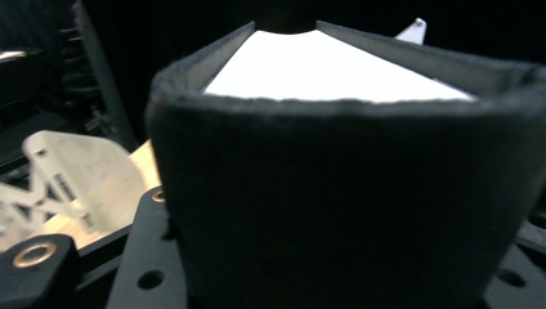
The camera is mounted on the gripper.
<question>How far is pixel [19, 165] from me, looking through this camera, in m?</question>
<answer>1.118 m, roughly.</answer>
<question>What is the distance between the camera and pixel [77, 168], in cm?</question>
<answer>About 32.7 cm from the camera.</answer>
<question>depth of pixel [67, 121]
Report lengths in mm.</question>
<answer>About 1326 mm from the camera.</answer>
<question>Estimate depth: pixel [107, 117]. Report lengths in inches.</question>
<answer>Maybe 72.4 in.</answer>
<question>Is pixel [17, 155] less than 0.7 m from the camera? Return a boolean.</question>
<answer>false</answer>
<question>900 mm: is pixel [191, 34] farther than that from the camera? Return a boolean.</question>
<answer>true</answer>
